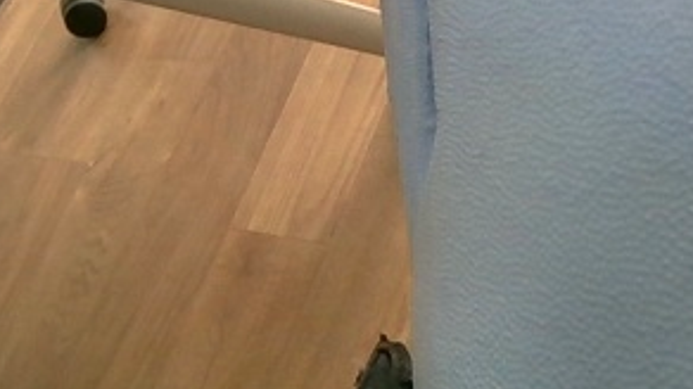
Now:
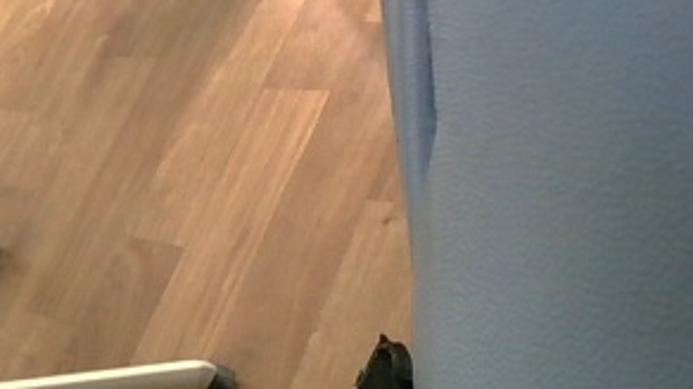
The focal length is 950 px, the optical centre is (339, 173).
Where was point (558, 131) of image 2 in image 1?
moved
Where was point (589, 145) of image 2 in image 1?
moved
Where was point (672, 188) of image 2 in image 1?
moved
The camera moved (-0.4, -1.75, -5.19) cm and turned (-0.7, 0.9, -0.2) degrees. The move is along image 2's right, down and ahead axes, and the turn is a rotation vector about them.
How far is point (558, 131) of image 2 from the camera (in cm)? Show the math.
In image 1: it moved, so can't triangulate
Estimated depth: about 7.0 cm
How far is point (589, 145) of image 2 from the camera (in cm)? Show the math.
In image 1: it moved, so can't triangulate
Estimated depth: about 6.9 cm
